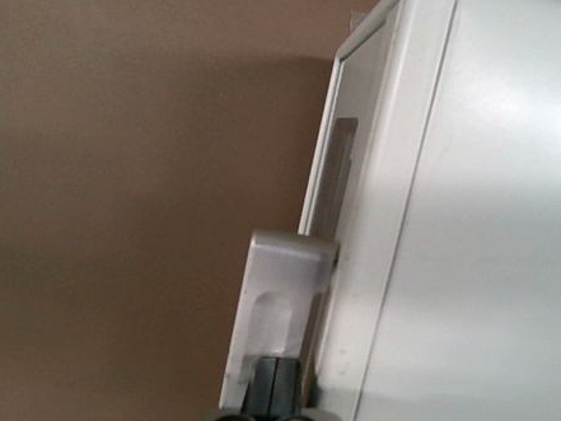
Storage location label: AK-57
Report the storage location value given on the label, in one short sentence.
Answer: The storage location is AK-57.
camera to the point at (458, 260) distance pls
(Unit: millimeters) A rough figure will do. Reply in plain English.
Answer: The depth of the point at (458, 260) is 133 mm.
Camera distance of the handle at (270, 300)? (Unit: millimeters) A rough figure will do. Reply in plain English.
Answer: Relative to the camera, the handle at (270, 300) sits at a depth of 148 mm.
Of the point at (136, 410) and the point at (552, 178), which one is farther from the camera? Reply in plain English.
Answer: Between the point at (552, 178) and the point at (136, 410), the greater distance from the camera belongs to the point at (136, 410).
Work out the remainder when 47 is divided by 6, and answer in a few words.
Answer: The remainder is 5.
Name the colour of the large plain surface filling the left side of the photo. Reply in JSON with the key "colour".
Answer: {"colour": "brown"}
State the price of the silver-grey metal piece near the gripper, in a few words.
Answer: Can't tell from the photo.
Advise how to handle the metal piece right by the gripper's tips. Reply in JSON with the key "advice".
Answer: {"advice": "Grip it firmly but gently, move it slowly, and stop if it resists."}
